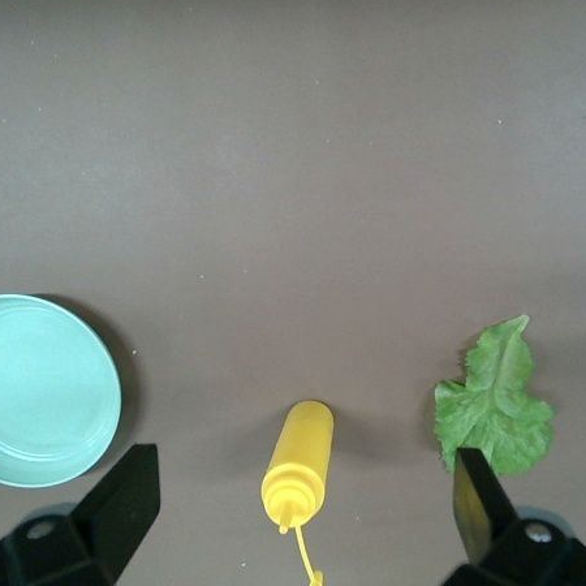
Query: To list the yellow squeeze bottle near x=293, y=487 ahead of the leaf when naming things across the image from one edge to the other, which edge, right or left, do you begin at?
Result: Left
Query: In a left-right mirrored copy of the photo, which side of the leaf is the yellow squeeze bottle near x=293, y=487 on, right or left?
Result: Right
